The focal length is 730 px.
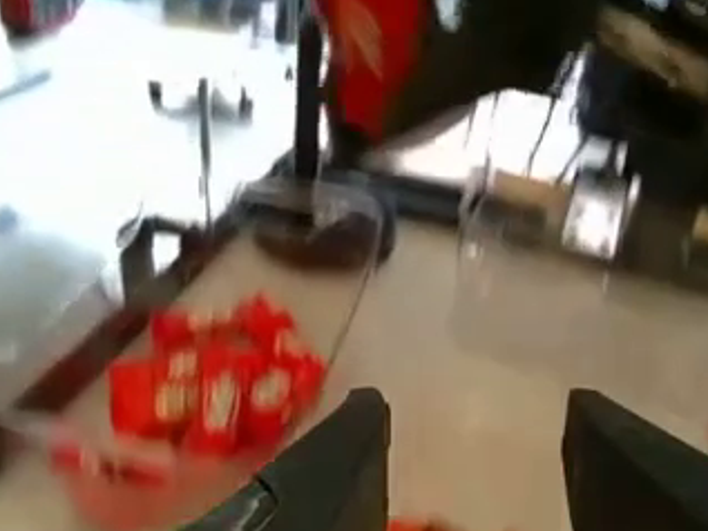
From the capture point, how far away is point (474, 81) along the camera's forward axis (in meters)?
0.239

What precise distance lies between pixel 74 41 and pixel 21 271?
1884 millimetres

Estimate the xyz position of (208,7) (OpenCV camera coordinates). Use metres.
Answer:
(-0.530, -0.948, 2.733)

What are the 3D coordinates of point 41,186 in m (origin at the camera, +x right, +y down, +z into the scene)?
(-1.027, -0.259, 2.442)

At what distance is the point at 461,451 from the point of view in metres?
0.465

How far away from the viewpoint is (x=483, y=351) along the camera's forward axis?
550 millimetres

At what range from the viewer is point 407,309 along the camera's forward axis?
590 millimetres

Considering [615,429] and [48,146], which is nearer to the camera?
[615,429]

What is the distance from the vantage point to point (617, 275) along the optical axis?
64.9 cm

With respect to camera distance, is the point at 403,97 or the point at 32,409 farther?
the point at 32,409

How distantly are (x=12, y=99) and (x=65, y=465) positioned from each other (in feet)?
9.729

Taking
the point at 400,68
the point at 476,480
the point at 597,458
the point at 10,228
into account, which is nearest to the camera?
the point at 597,458

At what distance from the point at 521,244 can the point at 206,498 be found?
0.390m

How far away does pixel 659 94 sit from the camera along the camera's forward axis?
0.248 m

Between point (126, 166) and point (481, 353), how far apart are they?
2.286 m

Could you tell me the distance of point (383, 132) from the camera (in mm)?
232

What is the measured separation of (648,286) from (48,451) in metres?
0.502

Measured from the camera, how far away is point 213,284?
595 mm

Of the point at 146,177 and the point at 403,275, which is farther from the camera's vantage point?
the point at 146,177

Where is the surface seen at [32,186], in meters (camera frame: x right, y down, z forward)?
(-1.053, -0.258, 2.436)

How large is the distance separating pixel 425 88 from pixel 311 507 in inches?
7.19

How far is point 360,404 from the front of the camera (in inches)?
3.87

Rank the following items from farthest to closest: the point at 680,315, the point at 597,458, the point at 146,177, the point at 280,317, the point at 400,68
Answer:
the point at 146,177, the point at 680,315, the point at 280,317, the point at 400,68, the point at 597,458
